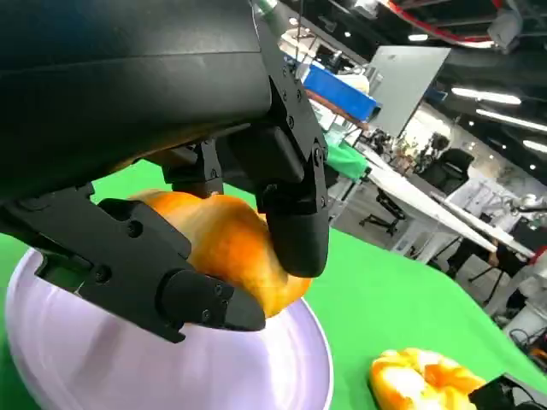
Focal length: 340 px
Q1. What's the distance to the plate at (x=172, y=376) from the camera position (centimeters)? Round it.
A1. 18 cm

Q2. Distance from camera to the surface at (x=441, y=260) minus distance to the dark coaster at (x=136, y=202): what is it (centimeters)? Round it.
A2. no dark coaster in this image

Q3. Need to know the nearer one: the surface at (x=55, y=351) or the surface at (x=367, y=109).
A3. the surface at (x=55, y=351)

